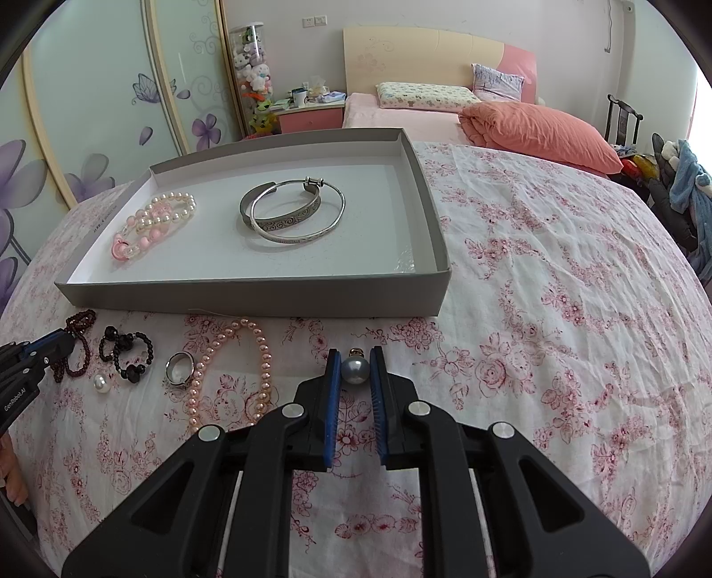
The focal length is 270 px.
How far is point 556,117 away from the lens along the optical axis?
2.475ft

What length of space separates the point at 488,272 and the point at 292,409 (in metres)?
0.14

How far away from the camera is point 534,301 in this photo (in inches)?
5.66

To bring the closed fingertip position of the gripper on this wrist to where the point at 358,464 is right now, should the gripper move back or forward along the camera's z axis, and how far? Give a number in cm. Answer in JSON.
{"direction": "back", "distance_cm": 3.1}

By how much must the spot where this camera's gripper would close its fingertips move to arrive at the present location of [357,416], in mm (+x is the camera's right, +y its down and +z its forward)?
(0, 20, -17)

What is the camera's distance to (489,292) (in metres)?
0.15

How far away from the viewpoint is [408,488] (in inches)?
3.54

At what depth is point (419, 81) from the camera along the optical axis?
1.54 meters

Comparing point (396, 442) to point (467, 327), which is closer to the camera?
point (396, 442)

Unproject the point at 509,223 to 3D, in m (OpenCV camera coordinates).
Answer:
(0.125, -0.053, 0.194)

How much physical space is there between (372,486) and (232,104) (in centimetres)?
238.0

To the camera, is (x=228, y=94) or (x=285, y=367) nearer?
(x=285, y=367)

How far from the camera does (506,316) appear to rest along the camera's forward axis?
0.14 metres

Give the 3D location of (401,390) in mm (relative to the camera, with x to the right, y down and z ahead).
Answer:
(15, 34, 87)

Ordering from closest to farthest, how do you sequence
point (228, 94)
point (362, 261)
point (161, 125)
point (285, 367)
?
point (285, 367)
point (362, 261)
point (161, 125)
point (228, 94)

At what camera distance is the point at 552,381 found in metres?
0.11

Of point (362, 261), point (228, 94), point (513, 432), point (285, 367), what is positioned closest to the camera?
point (513, 432)

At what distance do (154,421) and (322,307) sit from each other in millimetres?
116

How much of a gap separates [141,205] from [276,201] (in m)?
0.21

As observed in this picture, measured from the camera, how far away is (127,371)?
0.12m

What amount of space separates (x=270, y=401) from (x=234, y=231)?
139 millimetres

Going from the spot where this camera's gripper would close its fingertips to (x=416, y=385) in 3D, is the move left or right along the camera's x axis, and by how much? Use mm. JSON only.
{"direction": "right", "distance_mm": 27}

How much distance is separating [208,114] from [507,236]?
77.21 inches

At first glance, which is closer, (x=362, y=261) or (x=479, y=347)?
(x=479, y=347)

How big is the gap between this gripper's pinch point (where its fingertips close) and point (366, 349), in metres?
0.009

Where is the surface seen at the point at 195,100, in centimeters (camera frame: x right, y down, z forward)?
(-99.2, -116.8, 118.1)

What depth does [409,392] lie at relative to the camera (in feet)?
0.28
